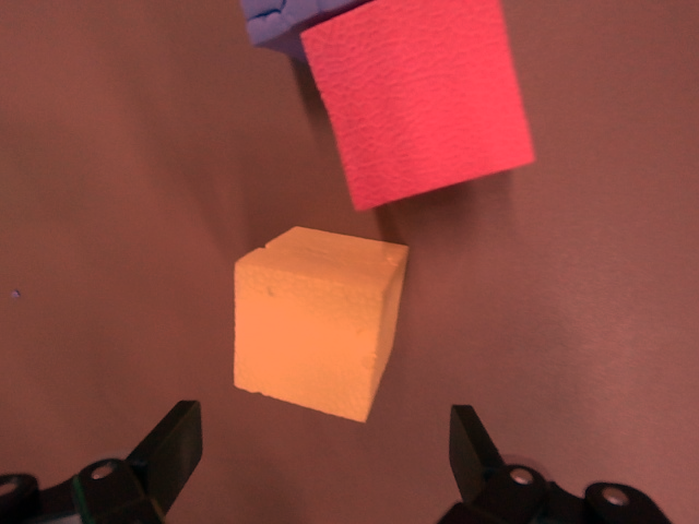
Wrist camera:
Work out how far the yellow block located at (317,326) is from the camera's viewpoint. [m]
0.161 meters.
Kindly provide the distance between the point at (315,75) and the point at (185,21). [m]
0.109 meters.
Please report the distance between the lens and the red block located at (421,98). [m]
0.130 meters.
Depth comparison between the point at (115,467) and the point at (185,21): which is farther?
The point at (185,21).
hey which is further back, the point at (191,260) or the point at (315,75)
The point at (191,260).
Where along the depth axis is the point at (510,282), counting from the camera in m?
0.201 meters.
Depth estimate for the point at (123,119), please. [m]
0.224 meters.
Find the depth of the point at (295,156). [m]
0.208 meters.
